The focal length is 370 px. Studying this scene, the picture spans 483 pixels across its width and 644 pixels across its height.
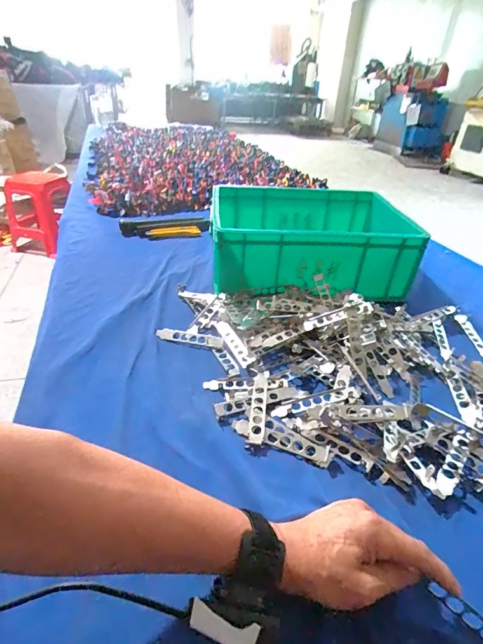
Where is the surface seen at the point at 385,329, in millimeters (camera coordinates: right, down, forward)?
(242, 12, 619)

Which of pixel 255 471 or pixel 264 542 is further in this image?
pixel 255 471

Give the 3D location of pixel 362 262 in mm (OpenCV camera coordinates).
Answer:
(234, -115, 711)

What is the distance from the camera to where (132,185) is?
1385mm

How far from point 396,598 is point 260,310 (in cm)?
42.3

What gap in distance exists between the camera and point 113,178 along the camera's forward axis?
136.2cm

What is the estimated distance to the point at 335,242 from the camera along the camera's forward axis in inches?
27.10

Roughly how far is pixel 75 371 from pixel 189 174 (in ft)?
3.76

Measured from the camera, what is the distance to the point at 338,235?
689 mm

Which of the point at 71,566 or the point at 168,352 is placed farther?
the point at 168,352

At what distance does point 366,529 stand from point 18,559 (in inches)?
9.67

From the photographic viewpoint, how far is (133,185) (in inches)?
54.50

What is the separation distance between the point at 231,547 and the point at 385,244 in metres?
0.59

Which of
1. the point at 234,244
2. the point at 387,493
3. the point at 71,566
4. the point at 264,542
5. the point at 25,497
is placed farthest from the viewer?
the point at 234,244

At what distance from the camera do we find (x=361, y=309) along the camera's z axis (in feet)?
1.98

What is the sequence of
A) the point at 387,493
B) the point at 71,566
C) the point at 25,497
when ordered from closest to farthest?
1. the point at 25,497
2. the point at 71,566
3. the point at 387,493

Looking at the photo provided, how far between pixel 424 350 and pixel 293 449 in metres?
0.31

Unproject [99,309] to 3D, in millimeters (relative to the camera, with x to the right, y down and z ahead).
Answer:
(-265, -23, 687)

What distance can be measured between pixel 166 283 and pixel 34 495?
23.56 inches

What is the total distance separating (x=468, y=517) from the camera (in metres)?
0.39

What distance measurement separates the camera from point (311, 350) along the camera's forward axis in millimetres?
600

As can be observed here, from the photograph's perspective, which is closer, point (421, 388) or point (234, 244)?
point (421, 388)

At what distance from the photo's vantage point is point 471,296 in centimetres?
80.5
